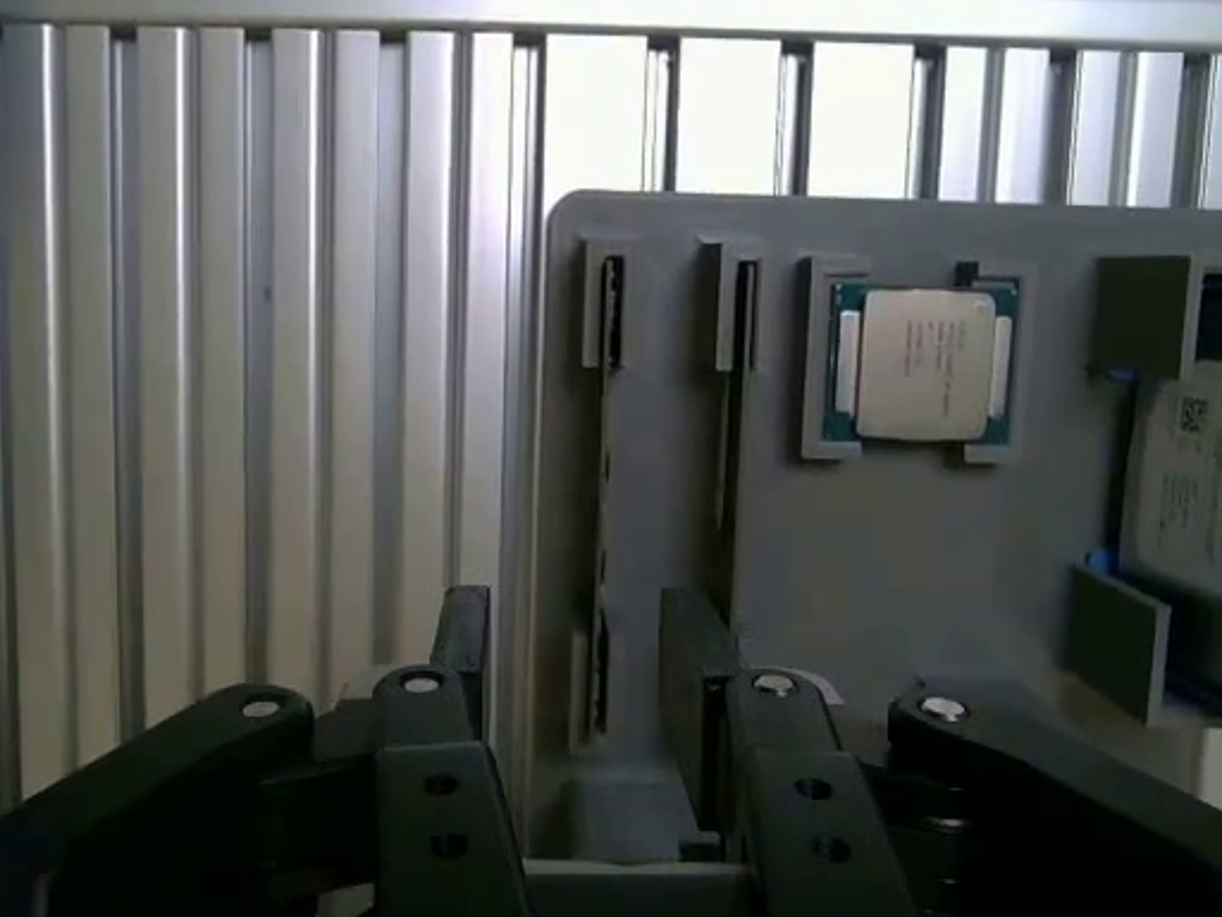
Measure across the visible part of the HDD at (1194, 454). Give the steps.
Real size ≈ 6.0 cm
Edge pixels: (1194, 366), (1194, 591)
Size in pixels = 591 − 366 = 225 px
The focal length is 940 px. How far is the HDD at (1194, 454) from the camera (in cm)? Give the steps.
Distance = focal length × real size ÷ size in pixels = 940 × 6.0 ÷ 225 = 25.1 cm
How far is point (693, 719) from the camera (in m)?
0.121
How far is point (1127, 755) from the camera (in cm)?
28.8
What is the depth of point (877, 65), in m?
0.279
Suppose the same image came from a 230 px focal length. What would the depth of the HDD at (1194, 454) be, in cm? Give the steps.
Distance = focal length × real size ÷ size in pixels = 230 × 6.0 ÷ 225 = 6.1 cm
